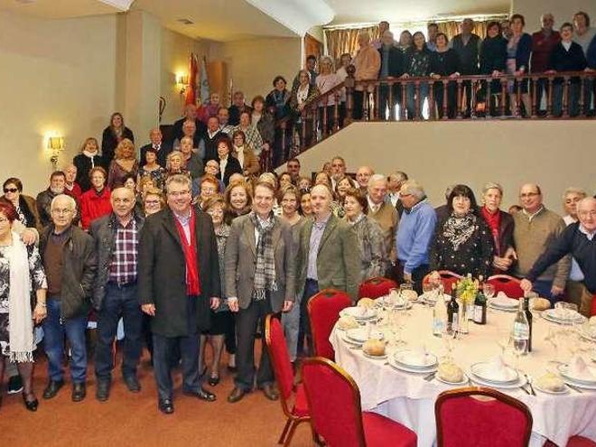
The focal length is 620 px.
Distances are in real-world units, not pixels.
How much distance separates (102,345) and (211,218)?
1244mm

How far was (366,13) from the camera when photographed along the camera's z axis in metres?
13.0

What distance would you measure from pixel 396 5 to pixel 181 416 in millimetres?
10338

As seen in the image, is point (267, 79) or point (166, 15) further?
point (267, 79)

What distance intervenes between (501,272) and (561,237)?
625 millimetres

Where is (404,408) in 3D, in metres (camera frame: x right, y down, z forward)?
(0.52, 0.91, 3.04)

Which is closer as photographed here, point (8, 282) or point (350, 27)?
point (8, 282)

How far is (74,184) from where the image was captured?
7212 mm

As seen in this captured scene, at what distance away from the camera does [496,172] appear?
8.55m

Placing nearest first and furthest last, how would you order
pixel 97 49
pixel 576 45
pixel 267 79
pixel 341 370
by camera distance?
1. pixel 341 370
2. pixel 576 45
3. pixel 97 49
4. pixel 267 79

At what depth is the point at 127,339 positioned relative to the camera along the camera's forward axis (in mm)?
4733

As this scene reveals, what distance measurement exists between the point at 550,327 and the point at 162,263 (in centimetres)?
251

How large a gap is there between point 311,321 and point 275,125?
6181 millimetres

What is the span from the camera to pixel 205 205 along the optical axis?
197 inches

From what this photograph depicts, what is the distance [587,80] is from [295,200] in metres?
5.16

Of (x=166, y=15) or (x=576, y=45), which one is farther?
(x=166, y=15)

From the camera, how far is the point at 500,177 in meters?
8.52

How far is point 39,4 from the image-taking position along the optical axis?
25.1ft

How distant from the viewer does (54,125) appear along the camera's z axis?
9031 mm

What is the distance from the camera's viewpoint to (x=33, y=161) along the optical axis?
8685 millimetres

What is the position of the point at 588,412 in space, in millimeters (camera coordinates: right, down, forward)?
(1268, 825, 2710)

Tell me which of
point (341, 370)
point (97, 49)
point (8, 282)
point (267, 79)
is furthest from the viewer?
point (267, 79)

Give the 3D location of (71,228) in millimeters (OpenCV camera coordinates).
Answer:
(-1643, 33, 4455)
